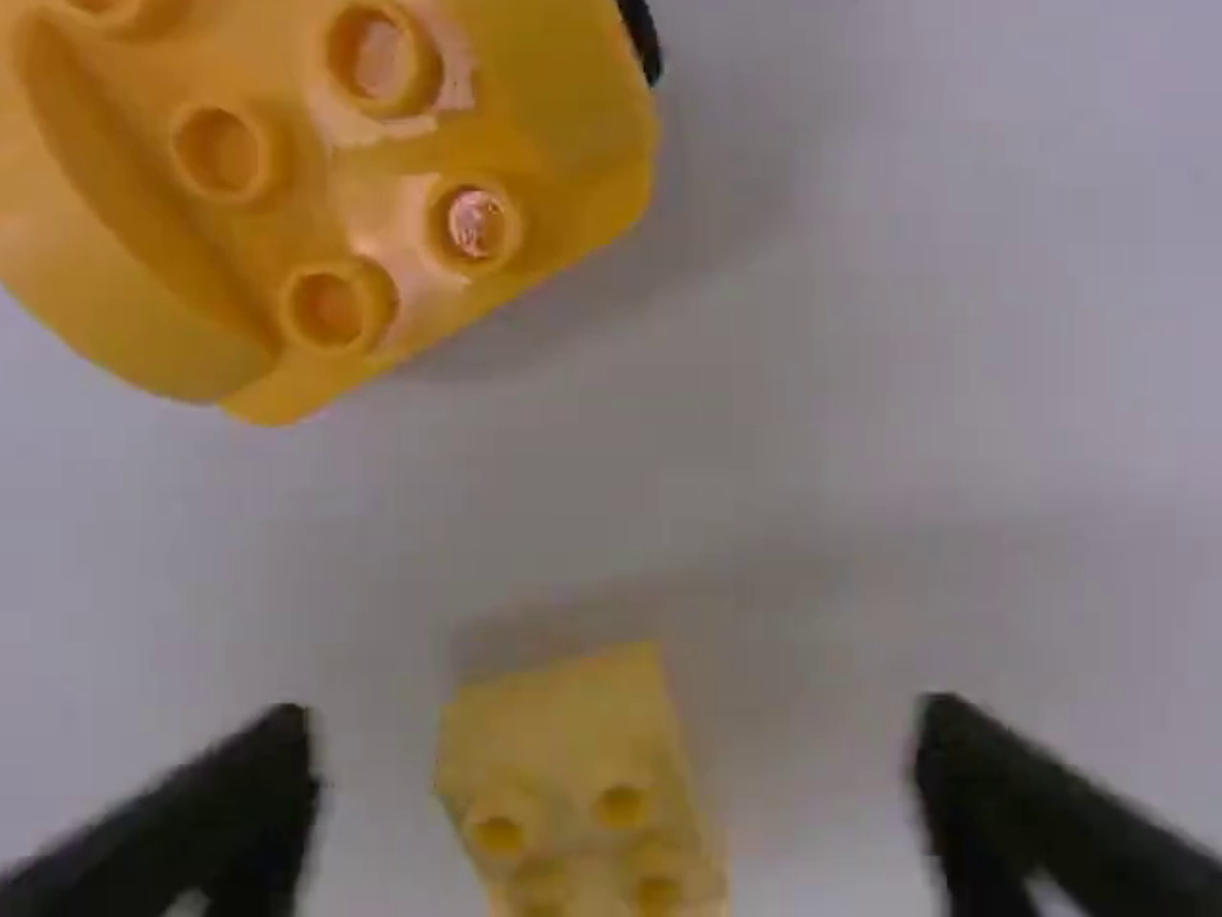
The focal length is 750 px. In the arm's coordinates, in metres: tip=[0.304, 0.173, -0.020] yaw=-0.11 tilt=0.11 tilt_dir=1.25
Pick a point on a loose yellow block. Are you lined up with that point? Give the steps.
Loose yellow block: at (571, 736)
Spot straight below the gripper: (618, 742)
Gap right in the image ≈ -0.006 m
Gap up in the image ≈ 0.000 m
Image right, in the arm's axes = (cos(yaw), sin(yaw)) = (cos(-0.11), sin(-0.11)) = (0.994, -0.110)
Image up, in the arm's axes = (-sin(yaw), cos(yaw)) = (0.110, 0.994)
Move = gap right × image right + gap up × image up = -0.006 × (0.994, -0.110) + 0.000 × (0.110, 0.994) = (-0.006, 0.001) m
New position = tip + move = (0.304, 0.173) + (-0.006, 0.001) = (0.298, 0.174) m
Distance to move = √((-0.006)² + 0.001²) = 0.006 m
Lined up (within 0.02 m)? 0.006 < 0.02, so yes
